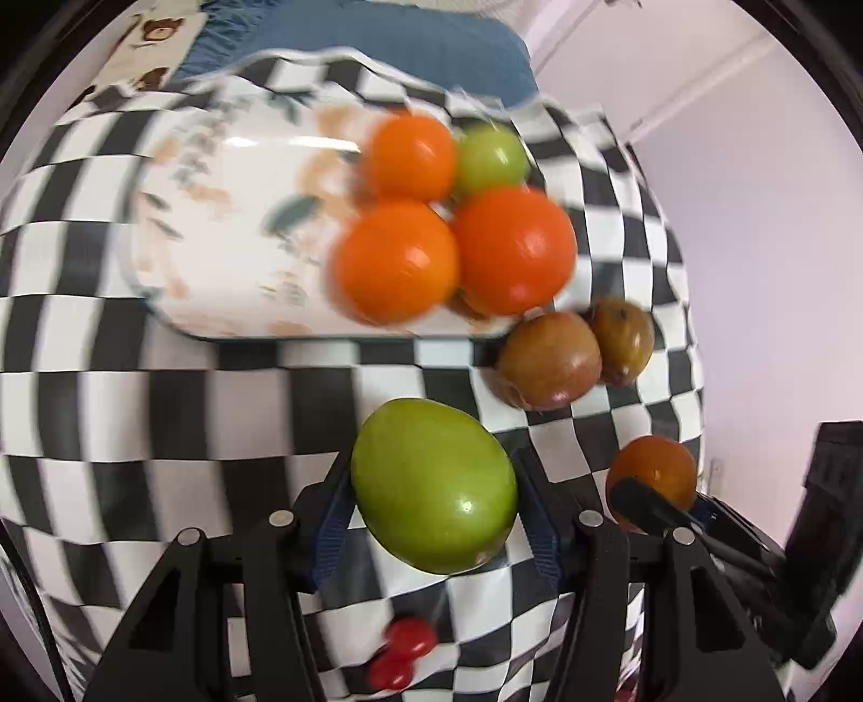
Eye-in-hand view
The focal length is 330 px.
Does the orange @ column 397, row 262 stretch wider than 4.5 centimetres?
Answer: Yes.
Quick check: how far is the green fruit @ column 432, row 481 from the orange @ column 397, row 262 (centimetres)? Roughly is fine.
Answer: Around 10 centimetres.
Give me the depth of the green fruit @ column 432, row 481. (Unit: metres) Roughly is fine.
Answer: Around 0.09 metres.
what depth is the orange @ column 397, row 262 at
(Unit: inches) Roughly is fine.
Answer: Around 6 inches.
